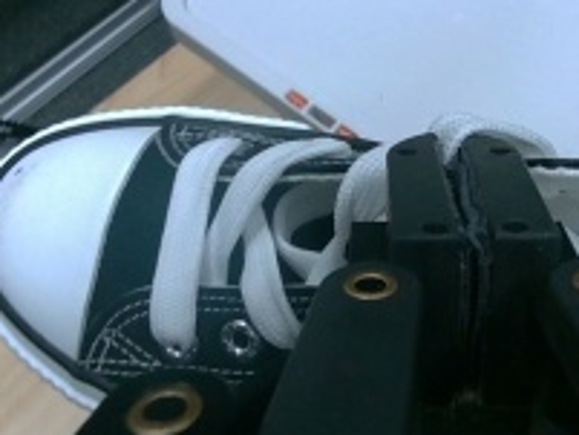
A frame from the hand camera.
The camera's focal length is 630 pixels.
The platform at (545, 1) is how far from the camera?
The platform at (545, 1) has a depth from the camera of 0.258 metres.
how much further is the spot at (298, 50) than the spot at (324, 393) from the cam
The difference in camera distance, the spot at (298, 50) minus the spot at (324, 393), is 0.204 metres.
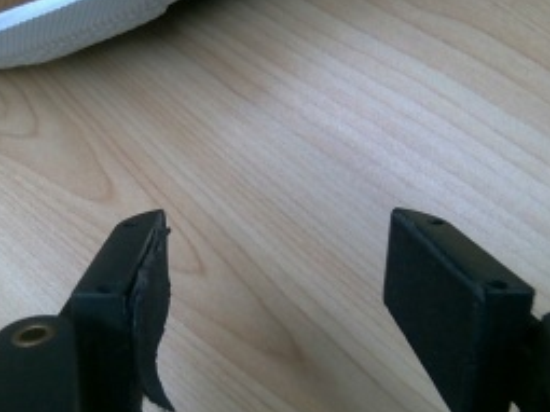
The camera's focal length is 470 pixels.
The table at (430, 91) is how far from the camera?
The table at (430, 91) has a depth from the camera of 0.166 metres.
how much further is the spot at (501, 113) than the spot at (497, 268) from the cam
The difference in camera distance, the spot at (501, 113) minus the spot at (497, 268), is 0.089 metres.
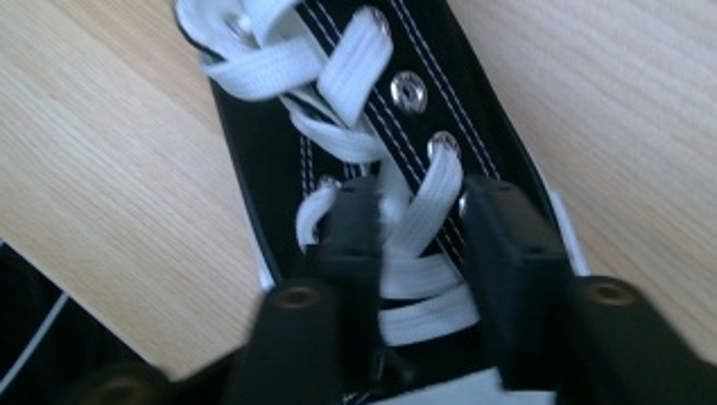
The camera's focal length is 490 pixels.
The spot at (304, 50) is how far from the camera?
The spot at (304, 50) has a depth from the camera of 0.114 metres.
